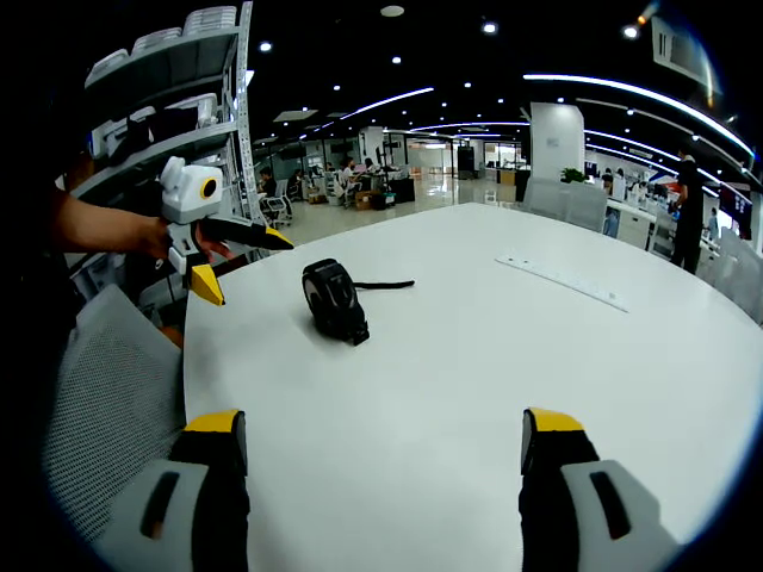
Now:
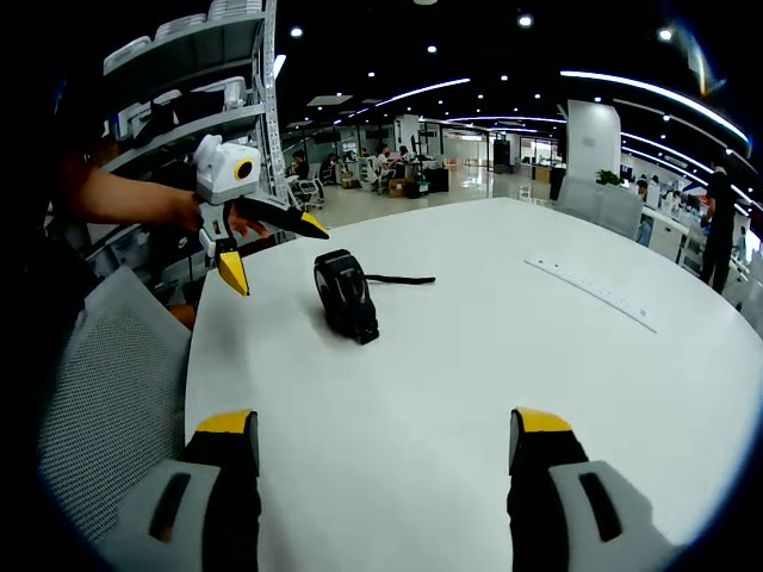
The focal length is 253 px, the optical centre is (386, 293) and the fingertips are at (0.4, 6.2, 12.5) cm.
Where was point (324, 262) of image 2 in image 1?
[314, 271]
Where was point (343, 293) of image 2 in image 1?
[334, 298]
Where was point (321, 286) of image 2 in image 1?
[310, 294]
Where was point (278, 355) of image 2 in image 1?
[272, 362]
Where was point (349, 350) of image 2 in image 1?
[341, 353]
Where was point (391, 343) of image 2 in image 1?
[381, 346]
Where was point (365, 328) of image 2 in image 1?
[356, 330]
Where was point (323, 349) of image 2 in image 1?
[315, 354]
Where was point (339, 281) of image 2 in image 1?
[329, 287]
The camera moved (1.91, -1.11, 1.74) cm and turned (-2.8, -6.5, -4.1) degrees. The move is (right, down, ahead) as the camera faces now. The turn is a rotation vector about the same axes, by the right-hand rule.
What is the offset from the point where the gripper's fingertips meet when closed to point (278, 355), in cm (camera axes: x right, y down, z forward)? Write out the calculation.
Match in image 1: (272, 362)
Lens distortion: small
Corrected for the turn = (272, 362) rotated by (2.8, 6.5, 4.1) degrees = (302, 339)
Parallax in x = 302 − 278 = 24 px
Pixels from centre = 302 − 386 = -84 px
Depth = (focal length × move right − pixels from centre × move ahead) / parallax = (253 × 1.91 − (-84) × 1.74) / 24 = (483.23 − (-146.16)) / 24 = 629.39 / 24 = 26.2 cm
Right of the camera ≈ -12.2 cm
Down from the camera ≈ 7.0 cm
Offset = (right, down, depth) − fingertips = (-12.2, 7.0, 26.2) − (0.4, 6.2, 12.5) = (-12.6, 0.8, 13.7) cm
Is that point where the fingertips would close? no
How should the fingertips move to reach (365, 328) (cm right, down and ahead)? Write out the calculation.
Match in image 1: (356, 330)
Lens distortion: small
Corrected for the turn = (356, 330) rotated by (2.8, 6.5, 4.1) degrees = (383, 316)
Parallax in x = 383 − 365 = 18 px
Pixels from centre = 383 − 386 = -3 px
Depth = (focal length × move right − pixels from centre × move ahead) / parallax = (253 × 1.91 − (-3) × 1.74) / 18 = (483.23 − (-5.22)) / 18 = 488.45 / 18 = 27.1 cm
Right of the camera = (x − centre x) × depth / focal length = (365 − 386) × 27.1 / 253 = -2.2 cm
Down from the camera = (y − centre y) × depth / focal length = (328 − 293) × 27.1 / 253 = 3.7 cm
Offset = (right, down, depth) − fingertips = (-2.2, 3.7, 27.1) − (0.4, 6.2, 12.5) = (-2.6, -2.5, 14.6) cm
Is that point where the fingertips would close? no
